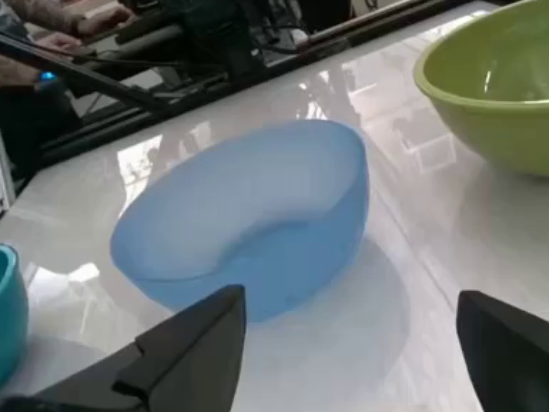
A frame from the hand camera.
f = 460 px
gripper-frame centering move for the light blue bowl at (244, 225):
60 millimeters left and 67 millimeters down
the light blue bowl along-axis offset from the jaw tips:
233 millimeters
